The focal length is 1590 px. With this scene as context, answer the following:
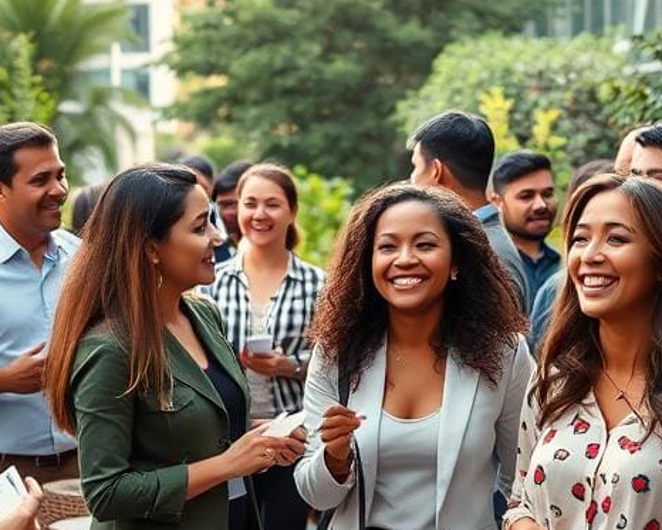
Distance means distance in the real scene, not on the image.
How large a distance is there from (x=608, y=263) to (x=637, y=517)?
644 millimetres

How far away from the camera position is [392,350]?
459cm

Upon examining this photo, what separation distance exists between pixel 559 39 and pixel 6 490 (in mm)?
23135

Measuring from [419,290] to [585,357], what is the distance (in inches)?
23.9

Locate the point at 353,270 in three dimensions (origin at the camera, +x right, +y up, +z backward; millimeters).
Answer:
(64, -16, -4621)

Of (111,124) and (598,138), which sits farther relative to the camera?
(111,124)

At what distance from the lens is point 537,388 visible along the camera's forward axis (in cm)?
408

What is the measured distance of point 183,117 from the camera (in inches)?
1221

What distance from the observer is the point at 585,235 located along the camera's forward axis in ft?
13.3

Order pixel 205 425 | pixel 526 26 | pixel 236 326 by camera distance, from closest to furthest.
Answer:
pixel 205 425 < pixel 236 326 < pixel 526 26

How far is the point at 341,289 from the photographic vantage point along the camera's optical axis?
182 inches

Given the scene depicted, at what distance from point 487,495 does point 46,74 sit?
108 ft

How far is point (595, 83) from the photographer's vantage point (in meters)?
20.3

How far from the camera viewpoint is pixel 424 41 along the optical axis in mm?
29504

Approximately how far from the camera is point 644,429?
3.82 m

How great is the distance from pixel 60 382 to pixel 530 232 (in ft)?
10.8

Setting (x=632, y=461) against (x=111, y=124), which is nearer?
(x=632, y=461)

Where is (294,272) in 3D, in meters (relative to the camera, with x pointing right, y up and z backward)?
(-0.17, -0.03, -7.74)

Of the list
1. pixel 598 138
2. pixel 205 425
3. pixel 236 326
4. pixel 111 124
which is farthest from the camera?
pixel 111 124

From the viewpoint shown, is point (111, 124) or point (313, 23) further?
point (111, 124)

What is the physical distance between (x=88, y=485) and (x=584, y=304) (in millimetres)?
1456

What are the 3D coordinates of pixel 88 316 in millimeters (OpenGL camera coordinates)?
(-682, -144, -4538)

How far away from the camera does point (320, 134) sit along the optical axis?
2954cm
